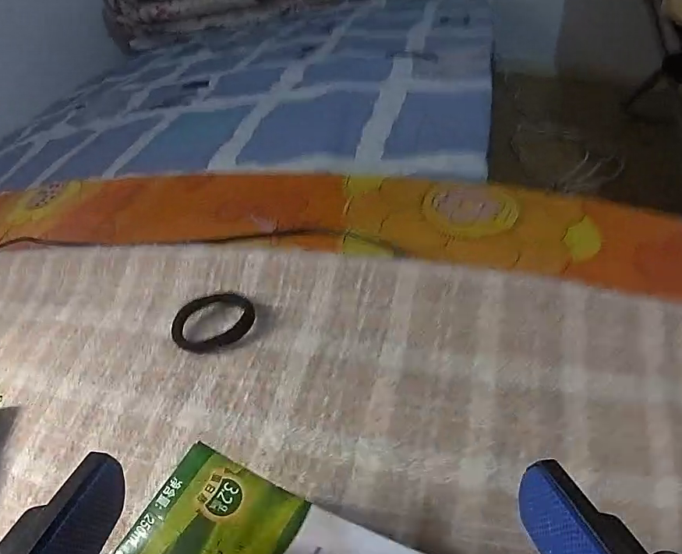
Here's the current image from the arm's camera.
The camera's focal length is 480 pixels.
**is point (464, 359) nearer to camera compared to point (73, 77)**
Yep

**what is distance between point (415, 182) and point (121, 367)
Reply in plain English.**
The segment joining point (415, 182) and point (121, 367) has a length of 0.226 m.

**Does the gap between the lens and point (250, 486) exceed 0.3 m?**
Nope

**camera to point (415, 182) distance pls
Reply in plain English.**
From the viewpoint of this photo, point (415, 182) is 0.330 m away.

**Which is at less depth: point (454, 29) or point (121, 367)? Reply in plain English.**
Between point (454, 29) and point (121, 367), the one that comes first in depth is point (121, 367).

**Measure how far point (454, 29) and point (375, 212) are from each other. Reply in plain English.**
The distance of point (454, 29) from point (375, 212) is about 0.589 m.

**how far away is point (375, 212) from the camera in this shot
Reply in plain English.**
The camera is separated from point (375, 212) by 0.308 m.

